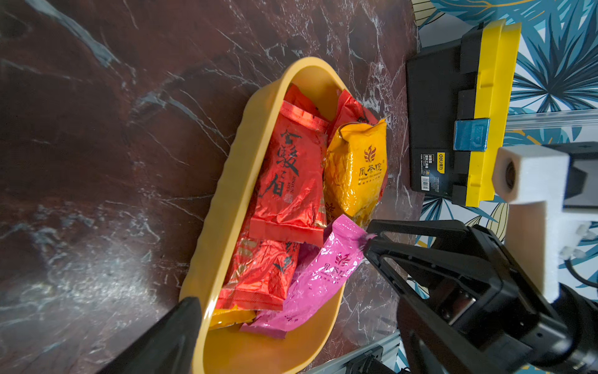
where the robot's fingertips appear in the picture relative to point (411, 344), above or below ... above
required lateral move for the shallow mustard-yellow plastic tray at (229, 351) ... left
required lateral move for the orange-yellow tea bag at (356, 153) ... right
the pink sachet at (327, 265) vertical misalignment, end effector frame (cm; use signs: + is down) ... 4.3
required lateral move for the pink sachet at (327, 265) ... right
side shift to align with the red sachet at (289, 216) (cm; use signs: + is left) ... 0.5
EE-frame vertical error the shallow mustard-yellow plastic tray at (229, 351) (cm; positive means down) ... 10.6
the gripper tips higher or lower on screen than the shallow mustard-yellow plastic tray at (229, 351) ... higher
